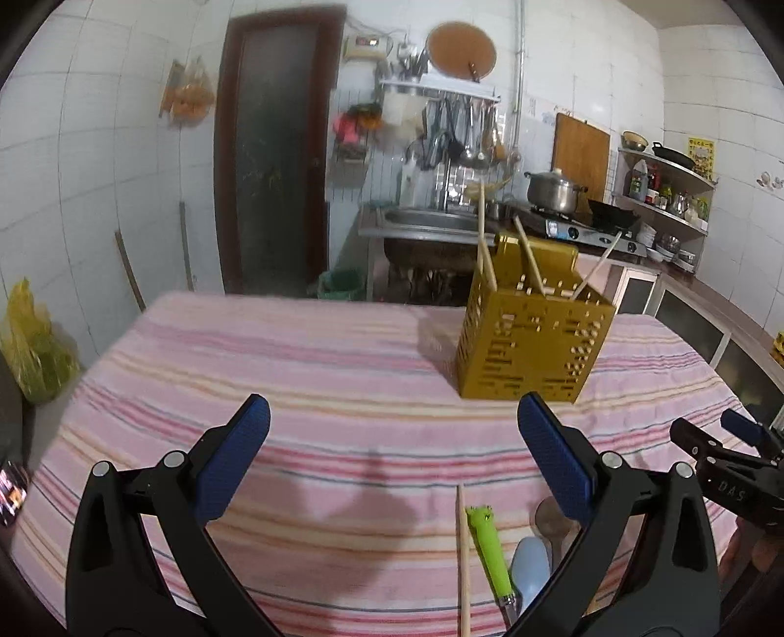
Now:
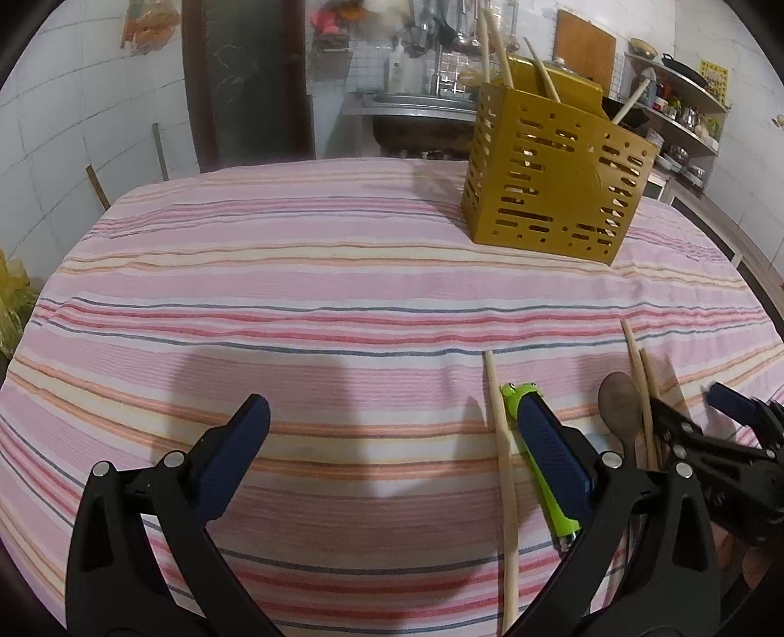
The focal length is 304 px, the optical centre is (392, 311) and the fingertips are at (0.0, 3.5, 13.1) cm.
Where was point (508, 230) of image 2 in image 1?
[487, 388]
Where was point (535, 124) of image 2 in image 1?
[511, 313]
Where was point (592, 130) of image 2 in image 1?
[557, 310]
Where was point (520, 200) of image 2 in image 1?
[497, 367]
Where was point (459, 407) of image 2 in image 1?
[438, 520]
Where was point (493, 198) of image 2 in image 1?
[477, 367]
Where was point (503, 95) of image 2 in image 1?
[487, 296]
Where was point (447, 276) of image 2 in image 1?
[437, 430]
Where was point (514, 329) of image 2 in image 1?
[482, 468]
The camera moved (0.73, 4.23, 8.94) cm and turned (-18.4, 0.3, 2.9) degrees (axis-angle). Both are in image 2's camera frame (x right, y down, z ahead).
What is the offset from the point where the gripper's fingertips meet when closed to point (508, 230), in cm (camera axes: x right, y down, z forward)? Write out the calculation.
Match in image 1: (487, 388)
Lens distortion: too large to triangulate
Depth by eye: about 22.8 cm
Right of the camera: about 9.5 cm
Down from the camera: about -6.6 cm
Offset = (right, down, depth) - fingertips = (9.5, -6.6, 22.8) - (0.0, 3.5, 13.1) = (9.5, -10.1, 9.7) cm
Between the fingers? no
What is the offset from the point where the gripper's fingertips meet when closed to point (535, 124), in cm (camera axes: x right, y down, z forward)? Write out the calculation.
Match in image 1: (511, 313)
Lens distortion: too large to triangulate
Depth by eye: about 16.2 cm
Right of the camera: about 9.9 cm
Down from the camera: about -12.9 cm
Offset = (right, down, depth) - fingertips = (9.9, -12.9, 16.2) - (0.0, 3.5, 13.1) = (9.9, -16.4, 3.1) cm
Between the fingers? no
